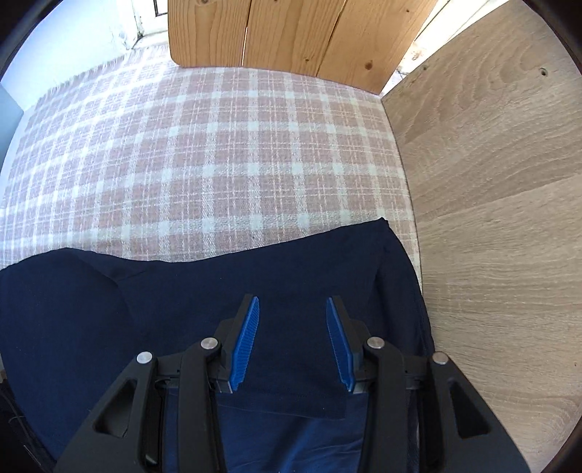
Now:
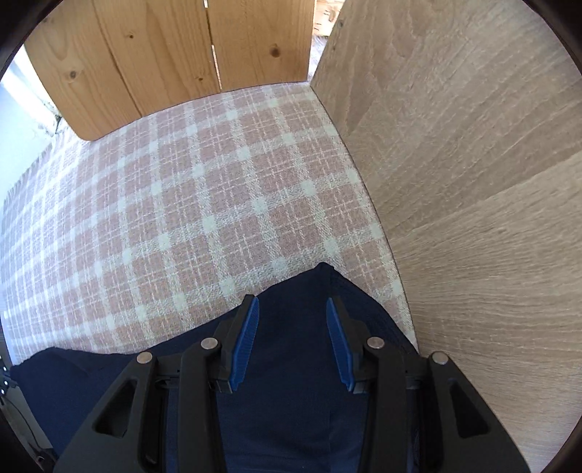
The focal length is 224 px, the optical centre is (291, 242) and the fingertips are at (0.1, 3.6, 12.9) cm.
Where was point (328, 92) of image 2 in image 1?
[396, 109]
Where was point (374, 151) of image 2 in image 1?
[421, 159]
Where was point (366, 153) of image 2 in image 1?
[415, 160]
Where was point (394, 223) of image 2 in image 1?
[424, 211]
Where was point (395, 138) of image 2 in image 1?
[441, 155]
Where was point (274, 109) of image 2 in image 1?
[354, 106]
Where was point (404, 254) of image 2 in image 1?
[428, 234]
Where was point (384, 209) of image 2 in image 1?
[419, 200]
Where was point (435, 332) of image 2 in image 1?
[442, 296]
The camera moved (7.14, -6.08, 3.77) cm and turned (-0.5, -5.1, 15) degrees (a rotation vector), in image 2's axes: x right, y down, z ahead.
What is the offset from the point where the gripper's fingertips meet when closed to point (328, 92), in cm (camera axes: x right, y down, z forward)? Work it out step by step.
Match in image 1: (396, 109)
Lens distortion: too large to triangulate
Depth ≈ 18.4 cm
Right of the camera ≈ 3.7 cm
Down from the camera ≈ -14.9 cm
Offset = (right, down, depth) − fingertips = (3.7, -14.9, 18.4) − (0.1, 3.6, 12.9) = (3.6, -18.5, 5.5) cm
Is that point where the fingertips would close? no
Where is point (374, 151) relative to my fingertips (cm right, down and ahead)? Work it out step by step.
Match in image 1: (421, 159)
Lens distortion: too large to triangulate
Depth ≈ 16.2 cm
Right of the camera ≈ 6.7 cm
Down from the camera ≈ -7.4 cm
Offset = (right, down, depth) − fingertips = (6.7, -7.4, 16.2) − (0.1, 3.6, 12.9) = (6.6, -11.0, 3.3) cm
Is that point where the fingertips would close? no
